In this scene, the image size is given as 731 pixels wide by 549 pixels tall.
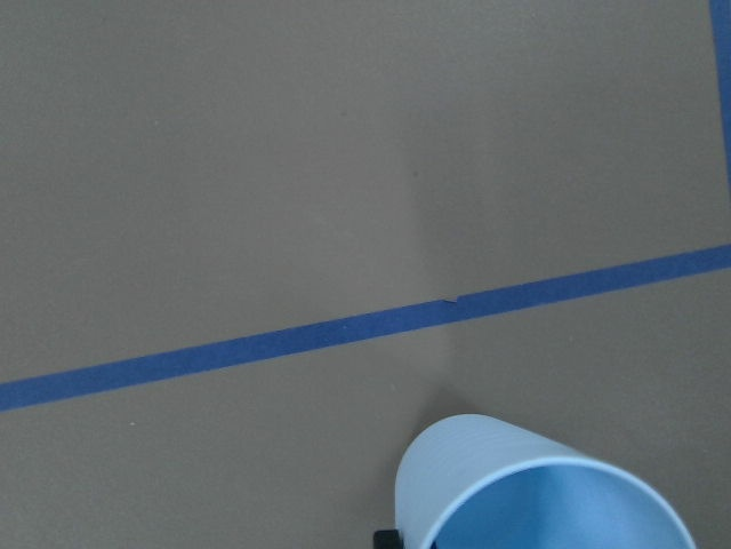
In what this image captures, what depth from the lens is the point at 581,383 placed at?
0.223 m

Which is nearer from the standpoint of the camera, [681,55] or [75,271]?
[75,271]

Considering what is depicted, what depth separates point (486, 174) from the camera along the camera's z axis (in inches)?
8.33

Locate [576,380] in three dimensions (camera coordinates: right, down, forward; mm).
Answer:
(88, 43, 222)

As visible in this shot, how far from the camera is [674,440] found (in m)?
0.230

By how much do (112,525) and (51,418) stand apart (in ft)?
0.154

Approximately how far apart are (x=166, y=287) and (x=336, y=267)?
6.4cm

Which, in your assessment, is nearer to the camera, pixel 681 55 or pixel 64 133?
pixel 64 133

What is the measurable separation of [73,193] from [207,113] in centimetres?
5.6

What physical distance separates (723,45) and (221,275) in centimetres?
22.8

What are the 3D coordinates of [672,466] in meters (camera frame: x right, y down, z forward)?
(0.134, 0.083, 0.231)

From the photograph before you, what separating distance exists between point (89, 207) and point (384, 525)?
16.7cm

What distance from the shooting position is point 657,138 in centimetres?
22.0

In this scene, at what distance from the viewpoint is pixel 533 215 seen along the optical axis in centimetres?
21.5

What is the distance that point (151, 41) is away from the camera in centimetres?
19.2

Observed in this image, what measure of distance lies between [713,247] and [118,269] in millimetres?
243

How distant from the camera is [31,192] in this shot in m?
0.190

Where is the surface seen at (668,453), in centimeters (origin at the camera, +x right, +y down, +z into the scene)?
(13.2, 7.7, 23.0)

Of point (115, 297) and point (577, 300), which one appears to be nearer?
point (115, 297)

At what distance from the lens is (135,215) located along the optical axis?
0.195 meters

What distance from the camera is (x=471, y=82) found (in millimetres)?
208
